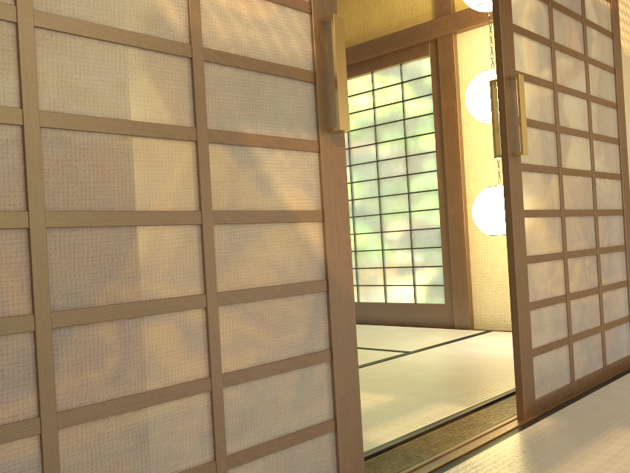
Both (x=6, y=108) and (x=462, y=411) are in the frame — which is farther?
(x=462, y=411)

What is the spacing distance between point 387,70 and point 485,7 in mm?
1300

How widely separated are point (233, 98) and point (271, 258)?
0.38 m

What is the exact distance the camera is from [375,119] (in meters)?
5.55

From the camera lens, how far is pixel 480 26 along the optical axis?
15.8 ft

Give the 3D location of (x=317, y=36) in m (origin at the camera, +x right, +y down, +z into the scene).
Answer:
(0.01, -0.52, 1.72)

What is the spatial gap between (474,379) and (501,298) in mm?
1748

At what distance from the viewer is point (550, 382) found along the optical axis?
265 centimetres

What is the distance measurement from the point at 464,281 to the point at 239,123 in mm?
3699

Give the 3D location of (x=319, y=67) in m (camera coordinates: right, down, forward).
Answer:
(0.01, -0.44, 1.72)

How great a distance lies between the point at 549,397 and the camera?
8.56 ft

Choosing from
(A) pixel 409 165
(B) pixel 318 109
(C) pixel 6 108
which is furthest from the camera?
(A) pixel 409 165

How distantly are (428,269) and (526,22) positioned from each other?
9.26 feet

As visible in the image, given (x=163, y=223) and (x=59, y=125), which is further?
(x=163, y=223)

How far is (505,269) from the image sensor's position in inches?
187

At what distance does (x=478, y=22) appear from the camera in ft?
15.7

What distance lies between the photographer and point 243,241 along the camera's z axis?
1514mm

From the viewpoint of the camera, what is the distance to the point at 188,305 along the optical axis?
139cm

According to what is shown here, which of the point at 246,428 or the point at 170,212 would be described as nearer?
the point at 170,212

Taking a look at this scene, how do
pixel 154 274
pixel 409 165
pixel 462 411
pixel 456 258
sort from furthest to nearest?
pixel 409 165 → pixel 456 258 → pixel 462 411 → pixel 154 274

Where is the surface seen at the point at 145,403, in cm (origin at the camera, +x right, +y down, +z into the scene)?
(-34, 33, 130)

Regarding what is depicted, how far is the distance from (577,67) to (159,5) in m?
2.25

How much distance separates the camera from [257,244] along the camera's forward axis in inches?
60.8
